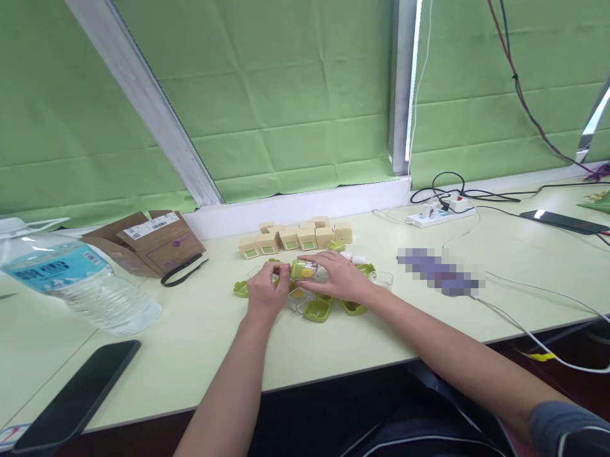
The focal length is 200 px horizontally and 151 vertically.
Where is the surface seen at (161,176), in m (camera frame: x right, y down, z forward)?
(-0.510, -0.246, 0.761)

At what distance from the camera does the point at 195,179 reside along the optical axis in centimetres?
72.8

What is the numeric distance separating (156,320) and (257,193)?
0.60m

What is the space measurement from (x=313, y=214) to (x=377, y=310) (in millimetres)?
545

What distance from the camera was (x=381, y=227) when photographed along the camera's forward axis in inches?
26.77

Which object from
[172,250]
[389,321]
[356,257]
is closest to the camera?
[389,321]

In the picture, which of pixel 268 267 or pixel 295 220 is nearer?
pixel 268 267

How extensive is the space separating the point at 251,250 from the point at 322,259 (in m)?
0.32

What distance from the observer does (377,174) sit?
787 millimetres

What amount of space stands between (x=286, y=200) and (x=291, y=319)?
0.54 m

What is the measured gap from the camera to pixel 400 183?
78.0 centimetres

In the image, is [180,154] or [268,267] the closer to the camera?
[268,267]

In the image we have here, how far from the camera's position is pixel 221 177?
2.560 ft

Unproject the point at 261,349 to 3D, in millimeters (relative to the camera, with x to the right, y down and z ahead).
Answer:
(-64, 241, 313)

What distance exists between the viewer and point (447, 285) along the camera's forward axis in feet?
1.33

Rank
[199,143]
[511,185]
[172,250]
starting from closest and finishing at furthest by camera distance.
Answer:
[172,250]
[199,143]
[511,185]

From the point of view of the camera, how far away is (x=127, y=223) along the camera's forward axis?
2.087ft

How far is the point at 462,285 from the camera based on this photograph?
1.290 ft

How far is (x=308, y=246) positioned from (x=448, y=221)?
0.48m

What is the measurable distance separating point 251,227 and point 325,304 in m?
0.52

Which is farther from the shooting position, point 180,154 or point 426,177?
point 426,177

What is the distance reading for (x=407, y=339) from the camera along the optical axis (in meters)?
0.28

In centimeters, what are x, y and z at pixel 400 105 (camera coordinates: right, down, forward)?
(31.7, -54.2, 64.5)
